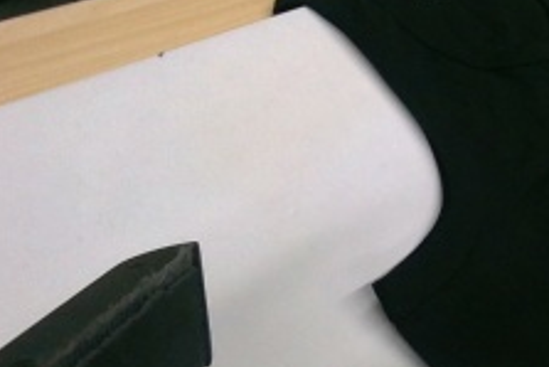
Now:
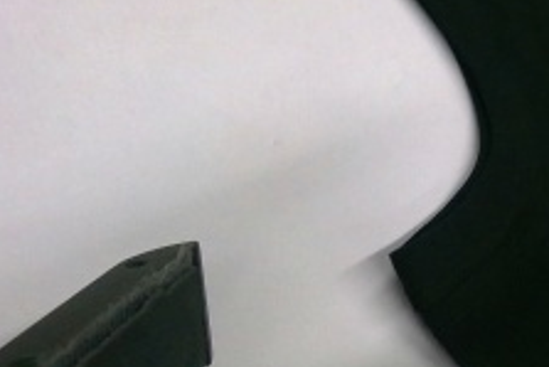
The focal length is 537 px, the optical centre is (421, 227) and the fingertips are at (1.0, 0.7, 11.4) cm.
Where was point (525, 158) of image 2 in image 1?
[476, 210]
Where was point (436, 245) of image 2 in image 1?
[405, 278]
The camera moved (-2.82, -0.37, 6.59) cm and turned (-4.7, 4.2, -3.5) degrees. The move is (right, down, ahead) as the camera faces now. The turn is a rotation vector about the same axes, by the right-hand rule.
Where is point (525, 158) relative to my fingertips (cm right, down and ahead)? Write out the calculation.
Same point in image 1: (476, 210)
Lens distortion: small
With the camera's turn undone = (476, 210) rotated by (4.7, -4.2, 3.5) degrees = (439, 168)
Parallax in x = 439 - 525 = -86 px
Pixels from centre = 439 - 421 = 18 px
Depth = (focal length * move right - pixels from centre * move ahead) / parallax = (537 * (-2.82) - 18 * 6.59) / (-86) = (-1514.34 - 118.62) / (-86) = -1632.96 / (-86) = 19.0 cm
Right of the camera = (x - centre x) * depth / focal length = (525 - 421) * 19.0 / 537 = 3.7 cm
Down from the camera = (y - centre y) * depth / focal length = (158 - 227) * 19.0 / 537 = -2.4 cm
Offset = (right, down, depth) - fingertips = (3.7, -2.4, 19.0) - (1.0, 0.7, 11.4) = (2.7, -3.1, 7.6) cm
Between the fingers? no
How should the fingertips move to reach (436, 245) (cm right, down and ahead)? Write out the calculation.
Same point in image 1: (405, 278)
Lens distortion: small
With the camera's turn undone = (405, 278) rotated by (4.7, -4.2, 3.5) degrees = (364, 232)
Parallax in x = 364 - 436 = -72 px
Pixels from centre = 364 - 421 = -57 px
Depth = (focal length * move right - pixels from centre * move ahead) / parallax = (537 * (-2.82) - (-57) * 6.59) / (-72) = (-1514.34 - (-375.63)) / (-72) = -1138.71 / (-72) = 15.8 cm
Right of the camera = (x - centre x) * depth / focal length = (436 - 421) * 15.8 / 537 = 0.4 cm
Down from the camera = (y - centre y) * depth / focal length = (245 - 227) * 15.8 / 537 = 0.5 cm
Offset = (right, down, depth) - fingertips = (0.4, 0.5, 15.8) - (1.0, 0.7, 11.4) = (-0.6, -0.2, 4.4) cm
Between the fingers? no
